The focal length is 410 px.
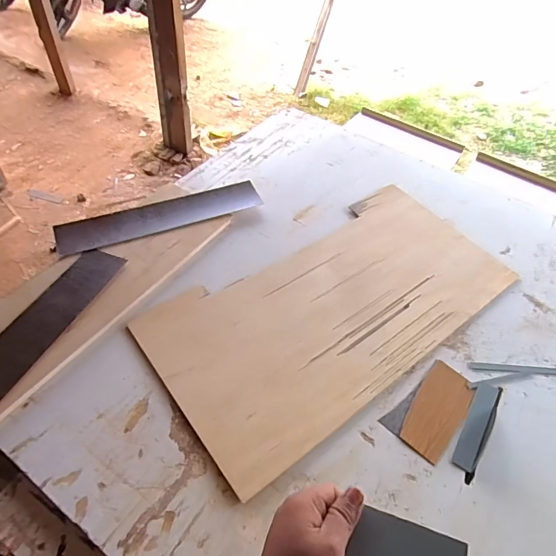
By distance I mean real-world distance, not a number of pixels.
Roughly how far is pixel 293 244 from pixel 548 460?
2.047 feet

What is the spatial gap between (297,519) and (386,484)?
349 mm

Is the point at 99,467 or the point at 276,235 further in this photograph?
the point at 276,235

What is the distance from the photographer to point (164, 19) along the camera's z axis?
5.991 feet

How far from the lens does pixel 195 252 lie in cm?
92.3

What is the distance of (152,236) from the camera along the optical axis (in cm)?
92.7

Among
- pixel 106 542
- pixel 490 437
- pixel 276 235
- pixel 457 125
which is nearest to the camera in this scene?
pixel 106 542

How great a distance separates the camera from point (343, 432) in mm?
700

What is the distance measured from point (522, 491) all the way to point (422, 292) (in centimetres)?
39.4

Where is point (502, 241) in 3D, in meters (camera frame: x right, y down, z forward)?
(0.550, -0.091, 1.011)

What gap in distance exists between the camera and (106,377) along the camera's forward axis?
727 millimetres

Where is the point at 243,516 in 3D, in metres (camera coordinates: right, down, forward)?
(-0.051, 0.349, 0.604)

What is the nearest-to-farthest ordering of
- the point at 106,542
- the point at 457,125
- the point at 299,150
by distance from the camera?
1. the point at 106,542
2. the point at 299,150
3. the point at 457,125

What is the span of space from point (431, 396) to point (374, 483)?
19.3 cm

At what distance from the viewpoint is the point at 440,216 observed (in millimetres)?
1069

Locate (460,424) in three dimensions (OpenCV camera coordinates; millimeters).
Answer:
(317, 256, 718)

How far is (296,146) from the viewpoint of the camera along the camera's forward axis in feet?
3.984

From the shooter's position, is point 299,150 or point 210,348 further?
point 299,150

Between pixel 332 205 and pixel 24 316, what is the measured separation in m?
0.717

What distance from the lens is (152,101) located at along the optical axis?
2.542 metres

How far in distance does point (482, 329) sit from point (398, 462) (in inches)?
13.44

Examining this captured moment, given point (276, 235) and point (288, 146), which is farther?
point (288, 146)

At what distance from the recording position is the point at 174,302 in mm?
839
